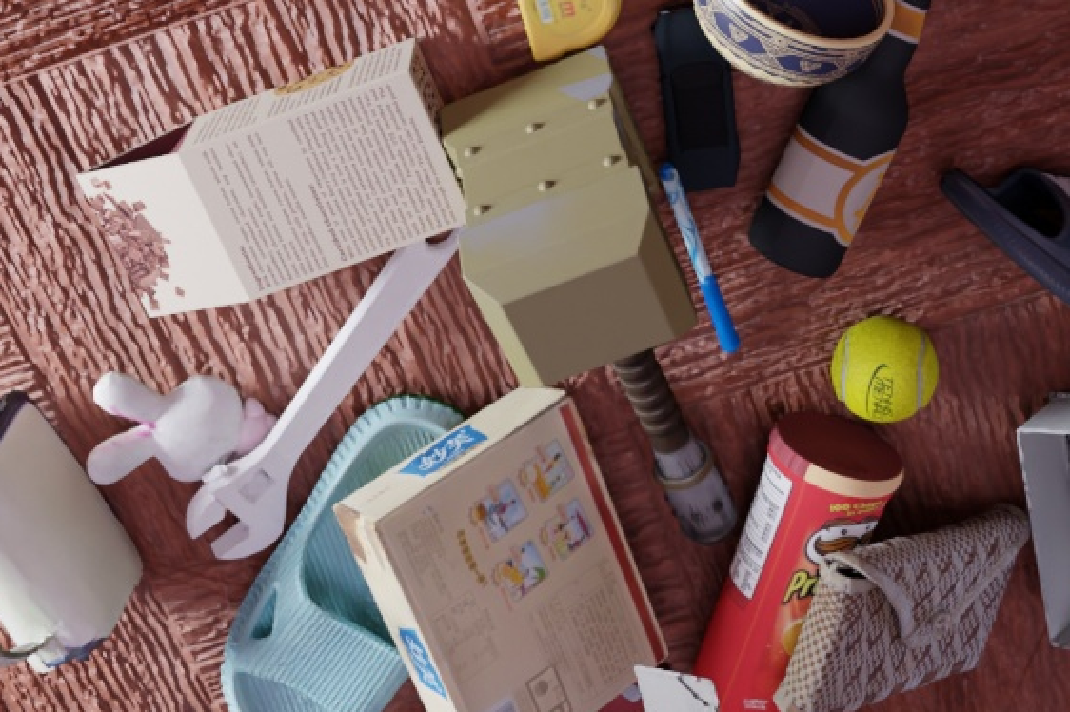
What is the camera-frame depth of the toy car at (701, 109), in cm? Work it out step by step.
Edge pixels: (685, 4), (707, 190)
Actual span across the view: about 10.9 cm
Span in the image = sqrt((707 - 685)^2 + (190 - 4)^2) = 187 px
Focal length: about 1750 px
Distance from the camera = focal length * actual span / span in the image = 1750 * 10.9 / 187 = 102.0 cm
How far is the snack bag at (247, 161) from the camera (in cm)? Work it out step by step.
Edge pixels: (100, 227), (439, 102)
Actual span across the view: about 20.8 cm
Span in the image = sqrt((439 - 100)^2 + (227 - 102)^2) = 361 px
Distance from the camera = focal length * actual span / span in the image = 1750 * 20.8 / 361 = 100.8 cm
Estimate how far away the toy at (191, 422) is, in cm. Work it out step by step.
Edge pixels: (102, 408), (274, 416)
Actual span across the view: about 10.7 cm
Span in the image = sqrt((274 - 102)^2 + (416 - 408)^2) = 172 px
Distance from the camera = focal length * actual span / span in the image = 1750 * 10.7 / 172 = 108.9 cm
